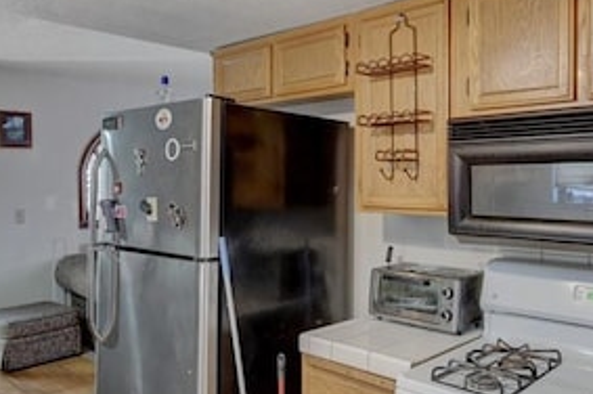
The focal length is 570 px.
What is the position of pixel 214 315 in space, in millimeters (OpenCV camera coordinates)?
(-291, 422, 2070)

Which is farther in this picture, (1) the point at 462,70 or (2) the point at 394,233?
(2) the point at 394,233

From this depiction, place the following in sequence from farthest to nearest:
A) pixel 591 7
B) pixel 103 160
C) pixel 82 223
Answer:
1. pixel 82 223
2. pixel 103 160
3. pixel 591 7

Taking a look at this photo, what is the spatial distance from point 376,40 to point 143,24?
3.50ft

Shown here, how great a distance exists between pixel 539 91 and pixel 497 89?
0.14m

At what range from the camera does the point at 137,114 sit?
232cm

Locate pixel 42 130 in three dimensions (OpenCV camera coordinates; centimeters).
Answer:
(-232, -61, 527)

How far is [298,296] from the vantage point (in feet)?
7.78

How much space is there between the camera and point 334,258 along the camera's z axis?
2.56 meters

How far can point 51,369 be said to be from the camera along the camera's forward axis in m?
4.53

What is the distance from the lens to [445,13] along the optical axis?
1994 mm

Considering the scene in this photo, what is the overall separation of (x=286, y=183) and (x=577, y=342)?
1188mm

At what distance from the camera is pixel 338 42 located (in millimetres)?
2355

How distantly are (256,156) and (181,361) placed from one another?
31.8 inches

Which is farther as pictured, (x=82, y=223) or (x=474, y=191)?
(x=82, y=223)

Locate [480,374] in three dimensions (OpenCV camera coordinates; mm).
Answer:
(532, 506, 1640)

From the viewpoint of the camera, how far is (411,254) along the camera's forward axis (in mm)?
2456

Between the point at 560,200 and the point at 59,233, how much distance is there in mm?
4785

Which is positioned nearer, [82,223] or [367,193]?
[367,193]

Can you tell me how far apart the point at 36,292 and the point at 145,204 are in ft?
11.6

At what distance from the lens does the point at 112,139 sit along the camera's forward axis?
245cm

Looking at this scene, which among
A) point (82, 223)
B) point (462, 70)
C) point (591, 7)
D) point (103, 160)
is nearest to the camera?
point (591, 7)

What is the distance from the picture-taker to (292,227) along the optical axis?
2352 millimetres
